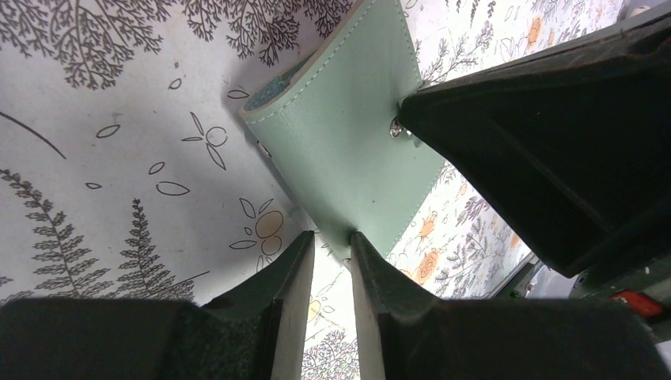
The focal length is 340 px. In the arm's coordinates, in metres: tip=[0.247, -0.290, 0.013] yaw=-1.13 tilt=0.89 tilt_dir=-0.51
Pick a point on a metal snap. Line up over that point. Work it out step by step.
Metal snap: pixel (395, 129)
Going straight down, the gripper lands at: (332, 236)
Offset right in the image ≈ 0.029 m
Offset up in the image ≈ 0.044 m
Image right, in the arm's axes = (cos(yaw), sin(yaw)) = (cos(-1.13), sin(-1.13)) = (0.427, -0.904)
Image up, in the arm's axes = (-sin(yaw), cos(yaw)) = (0.904, 0.427)
Move = offset right × image right + offset up × image up = 0.029 × (0.427, -0.904) + 0.044 × (0.904, 0.427) = (0.052, -0.007) m
Target = tip + move = (0.247, -0.290) + (0.052, -0.007) = (0.299, -0.297) m
Distance to move = √(0.052² + (-0.007)²) = 0.052 m
Lined up before the move (within 0.02 m)? 0.052 ≥ 0.02, so no
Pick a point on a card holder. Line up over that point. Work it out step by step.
Card holder: pixel (348, 134)
Going straight down, the gripper lands at: (332, 236)
Offset right in the image ≈ 0.000 m
Offset up in the image ≈ 0.047 m
Image right, in the arm's axes = (cos(yaw), sin(yaw)) = (cos(-1.13), sin(-1.13)) = (0.427, -0.904)
Image up, in the arm's axes = (-sin(yaw), cos(yaw)) = (0.904, 0.427)
Move = offset right × image right + offset up × image up = 0.000 × (0.427, -0.904) + 0.047 × (0.904, 0.427) = (0.042, 0.020) m
Target = tip + move = (0.247, -0.290) + (0.042, 0.020) = (0.289, -0.270) m
Distance to move = √(0.042² + 0.020²) = 0.047 m
Lined up before the move (within 0.02 m)? 0.047 ≥ 0.02, so no
